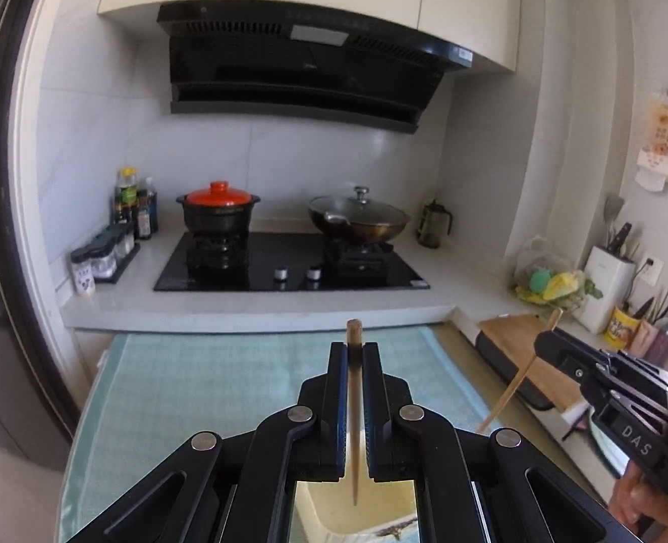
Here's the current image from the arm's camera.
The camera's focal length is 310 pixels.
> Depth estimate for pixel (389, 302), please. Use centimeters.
Close to 77.0 centimeters.
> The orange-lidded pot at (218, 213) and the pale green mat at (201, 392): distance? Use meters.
0.461 meters
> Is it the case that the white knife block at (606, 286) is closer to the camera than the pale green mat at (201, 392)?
no
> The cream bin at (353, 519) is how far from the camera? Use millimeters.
That's 307 millimeters.
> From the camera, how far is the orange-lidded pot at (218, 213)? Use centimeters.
The camera is 77.1 centimeters from the orange-lidded pot at (218, 213).
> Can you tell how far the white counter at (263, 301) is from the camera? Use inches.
Somewhere near 27.6 inches.
